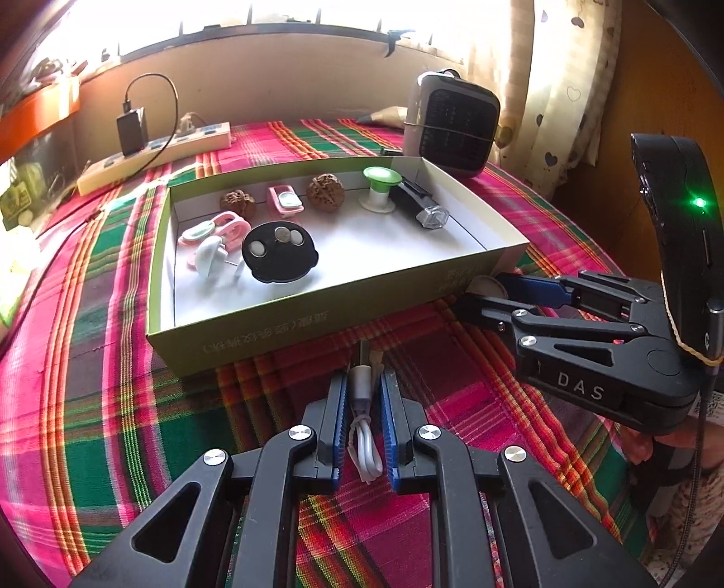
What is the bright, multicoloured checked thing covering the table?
A plaid tablecloth

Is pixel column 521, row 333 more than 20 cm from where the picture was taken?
No

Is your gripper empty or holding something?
Holding a bundled cable

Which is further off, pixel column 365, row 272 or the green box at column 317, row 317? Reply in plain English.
Of the two, pixel column 365, row 272 and the green box at column 317, row 317, the farther is pixel column 365, row 272.

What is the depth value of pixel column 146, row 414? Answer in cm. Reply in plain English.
Along the camera's viewing axis, pixel column 146, row 414 is 9.8 cm out.

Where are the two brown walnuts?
The walnuts are in the shallow box with the white interior.

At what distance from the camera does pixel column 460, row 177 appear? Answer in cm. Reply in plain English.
Judging by eye, pixel column 460, row 177 is 32.3 cm from the camera.

